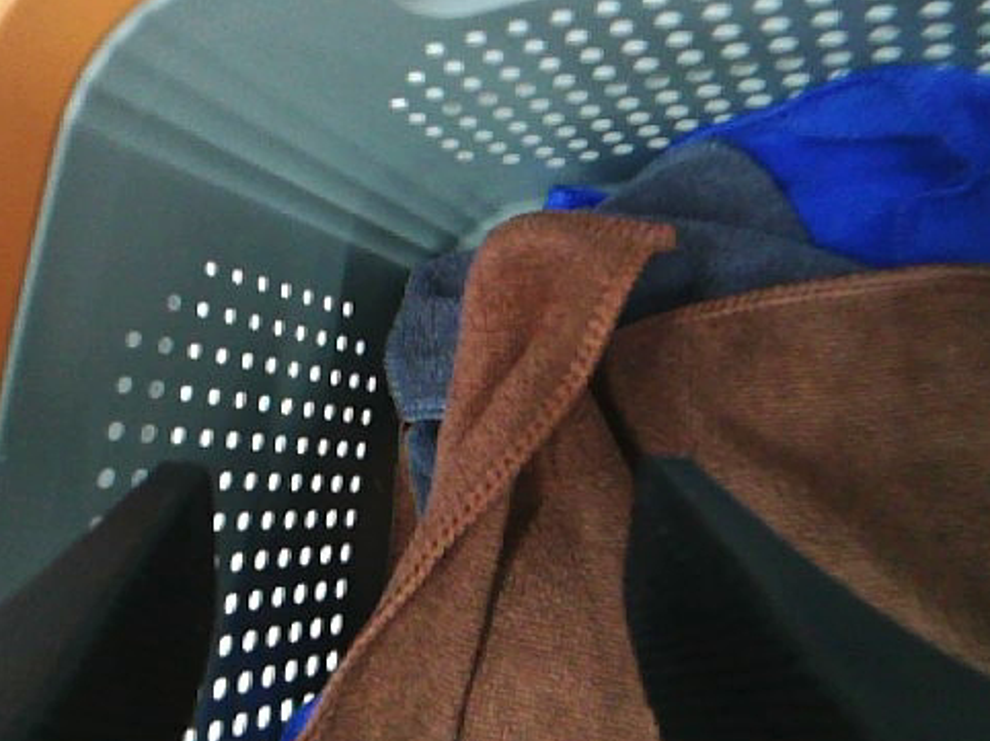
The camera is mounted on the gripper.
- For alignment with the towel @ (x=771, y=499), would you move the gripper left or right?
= right
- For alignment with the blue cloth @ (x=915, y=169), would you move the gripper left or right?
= right
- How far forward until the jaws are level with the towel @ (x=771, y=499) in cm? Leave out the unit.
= 7.1
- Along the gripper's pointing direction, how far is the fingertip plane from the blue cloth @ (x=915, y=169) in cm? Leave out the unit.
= 13.4
